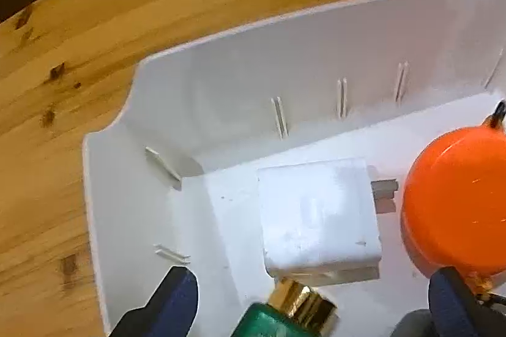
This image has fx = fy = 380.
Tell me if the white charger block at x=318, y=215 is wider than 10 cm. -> no
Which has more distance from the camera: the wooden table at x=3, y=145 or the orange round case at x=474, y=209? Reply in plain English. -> Given the orange round case at x=474, y=209 and the wooden table at x=3, y=145, the farther one from the lens is the wooden table.
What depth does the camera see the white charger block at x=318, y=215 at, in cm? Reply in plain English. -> The white charger block at x=318, y=215 has a depth from the camera of 17.4 cm.
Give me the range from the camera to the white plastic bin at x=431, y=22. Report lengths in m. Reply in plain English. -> Relative to the camera, the white plastic bin at x=431, y=22 sits at a depth of 0.177 m.
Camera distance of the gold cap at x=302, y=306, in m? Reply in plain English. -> Seen from the camera, the gold cap at x=302, y=306 lies at a depth of 0.156 m.
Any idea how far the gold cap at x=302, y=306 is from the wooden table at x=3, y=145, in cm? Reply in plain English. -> distance from the gold cap at x=302, y=306 to the wooden table at x=3, y=145 is roughly 28.1 cm
